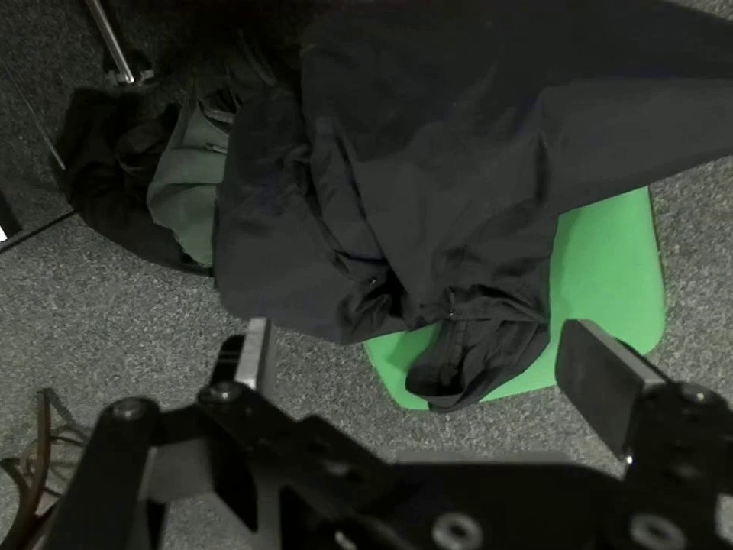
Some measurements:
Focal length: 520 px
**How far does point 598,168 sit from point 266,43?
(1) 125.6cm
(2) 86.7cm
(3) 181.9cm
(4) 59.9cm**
(2) 86.7cm

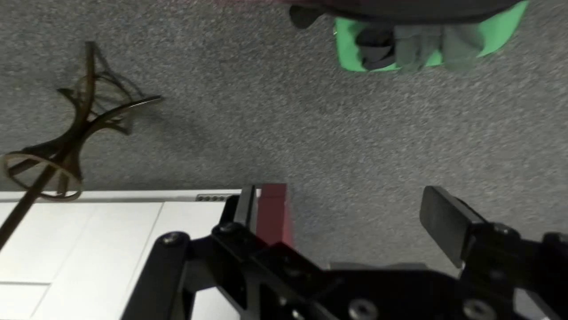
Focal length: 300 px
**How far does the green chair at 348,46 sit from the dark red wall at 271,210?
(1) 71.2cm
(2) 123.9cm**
(2) 123.9cm

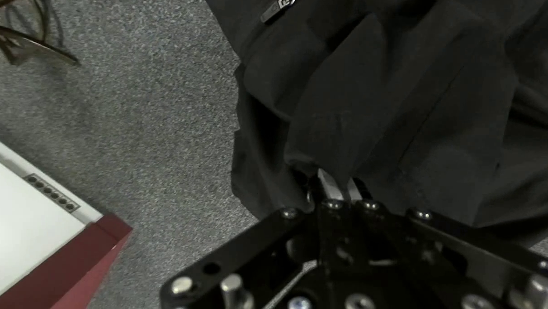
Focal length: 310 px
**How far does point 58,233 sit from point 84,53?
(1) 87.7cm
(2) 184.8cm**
(1) 87.7cm

